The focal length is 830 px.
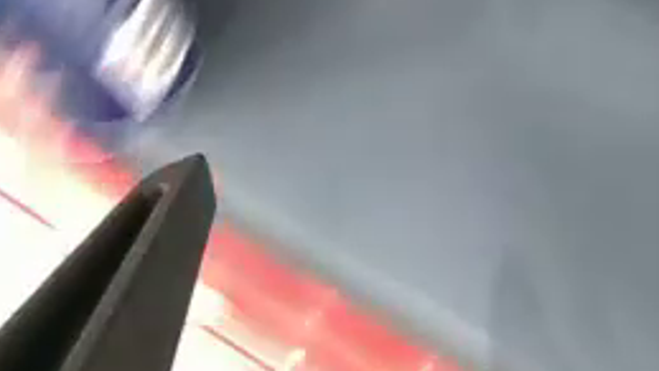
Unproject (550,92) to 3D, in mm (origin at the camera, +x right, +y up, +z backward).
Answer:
(75, 31, -276)

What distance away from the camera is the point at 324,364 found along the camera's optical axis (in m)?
0.271

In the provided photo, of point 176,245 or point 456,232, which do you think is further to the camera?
point 456,232

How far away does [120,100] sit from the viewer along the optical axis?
0.923 feet

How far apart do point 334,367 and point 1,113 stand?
15.4 centimetres

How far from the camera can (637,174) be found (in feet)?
0.848

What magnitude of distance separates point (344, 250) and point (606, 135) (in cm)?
9.4

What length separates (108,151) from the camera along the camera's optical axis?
300 mm

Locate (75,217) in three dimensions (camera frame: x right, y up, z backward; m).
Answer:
(-0.087, -0.012, -0.307)

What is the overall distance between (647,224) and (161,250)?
0.601 feet

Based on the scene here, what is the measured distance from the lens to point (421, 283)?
0.843 feet

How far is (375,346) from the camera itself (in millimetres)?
260

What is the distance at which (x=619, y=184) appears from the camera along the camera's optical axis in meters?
0.258

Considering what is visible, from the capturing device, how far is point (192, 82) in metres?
0.303

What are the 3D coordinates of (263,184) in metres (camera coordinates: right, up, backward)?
(-0.021, 0.000, -0.281)

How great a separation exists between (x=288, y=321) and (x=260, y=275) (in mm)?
17

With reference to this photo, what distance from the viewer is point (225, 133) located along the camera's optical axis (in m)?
0.292

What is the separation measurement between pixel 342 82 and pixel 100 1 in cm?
8.4

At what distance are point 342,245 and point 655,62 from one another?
0.123 metres
